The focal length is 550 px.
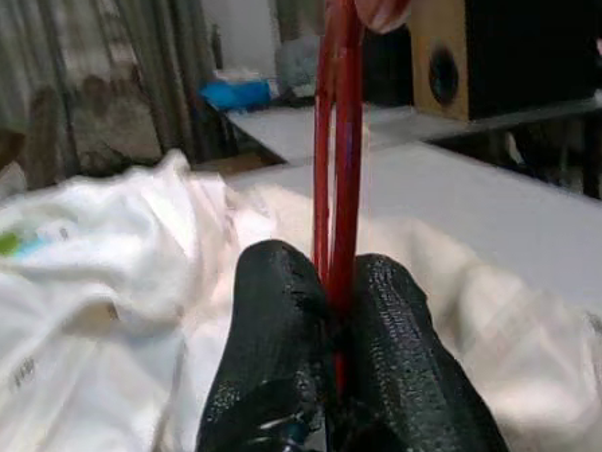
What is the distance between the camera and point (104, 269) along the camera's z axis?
0.31 m

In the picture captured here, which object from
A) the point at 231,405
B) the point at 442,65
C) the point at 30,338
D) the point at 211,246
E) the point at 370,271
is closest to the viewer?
the point at 231,405

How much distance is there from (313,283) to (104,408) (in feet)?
0.79

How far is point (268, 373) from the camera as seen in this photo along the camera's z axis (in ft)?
0.21

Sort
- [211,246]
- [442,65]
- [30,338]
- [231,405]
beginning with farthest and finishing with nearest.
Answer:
[442,65]
[211,246]
[30,338]
[231,405]

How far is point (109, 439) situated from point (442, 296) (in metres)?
0.18

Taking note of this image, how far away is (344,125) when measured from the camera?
2.85 inches

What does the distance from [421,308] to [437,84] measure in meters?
1.06

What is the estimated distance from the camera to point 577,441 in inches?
7.81

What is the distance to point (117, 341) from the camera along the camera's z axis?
29.9cm

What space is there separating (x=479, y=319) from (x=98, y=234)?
254 mm

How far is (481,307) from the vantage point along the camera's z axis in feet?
0.77

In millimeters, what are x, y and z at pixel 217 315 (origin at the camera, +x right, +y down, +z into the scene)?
(-50, 53, 319)

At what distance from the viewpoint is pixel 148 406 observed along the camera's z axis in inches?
11.07

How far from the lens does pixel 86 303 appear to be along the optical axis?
0.987 ft

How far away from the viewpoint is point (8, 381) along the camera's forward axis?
293 millimetres

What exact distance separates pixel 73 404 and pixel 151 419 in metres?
0.04

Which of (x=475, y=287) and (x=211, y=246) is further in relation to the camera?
(x=211, y=246)

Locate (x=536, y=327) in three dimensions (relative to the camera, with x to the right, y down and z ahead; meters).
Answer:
(0.093, 0.040, 0.221)

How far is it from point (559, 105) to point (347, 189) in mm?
1061

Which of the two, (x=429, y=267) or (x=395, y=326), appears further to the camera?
(x=429, y=267)

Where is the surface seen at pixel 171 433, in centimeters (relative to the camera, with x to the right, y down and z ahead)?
(-6.7, 10.7, 27.8)

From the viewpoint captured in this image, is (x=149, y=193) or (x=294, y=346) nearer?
(x=294, y=346)
